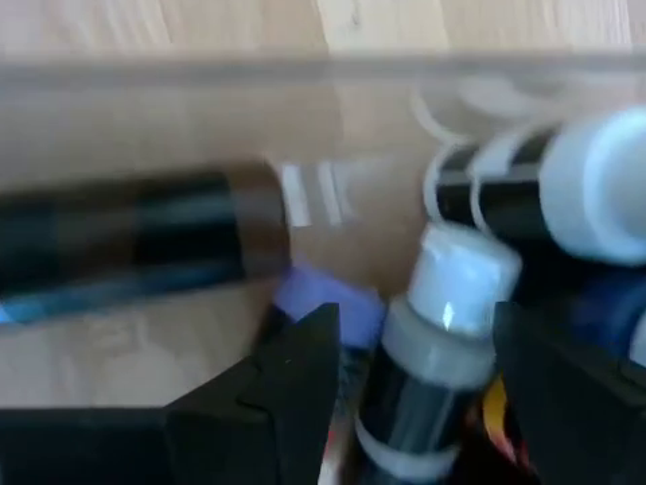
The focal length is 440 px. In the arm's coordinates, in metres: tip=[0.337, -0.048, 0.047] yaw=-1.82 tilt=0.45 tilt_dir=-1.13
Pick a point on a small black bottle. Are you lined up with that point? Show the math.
Small black bottle: at (432, 353)
Spot straight below the gripper: (413, 318)
Error right in the image ≈ 0.003 m
Error up in the image ≈ -0.008 m
Image right, in the arm's axes = (cos(yaw), sin(yaw)) = (cos(-1.82), sin(-1.82)) = (-0.247, -0.969)
Image up, in the arm's axes = (-sin(yaw), cos(yaw)) = (0.969, -0.247)
Move = error right * image right + error up * image up = 0.003 * (-0.247, -0.969) + (-0.008) * (0.969, -0.247) = (-0.008, -0.001) m
Target = tip + move = (0.337, -0.048) + (-0.008, -0.001) = (0.329, -0.049) m
Distance to move = sqrt((-0.008)^2 + (-0.001)^2) = 0.008 m
Lined up (within 0.02 m)? 0.008 < 0.02, so yes
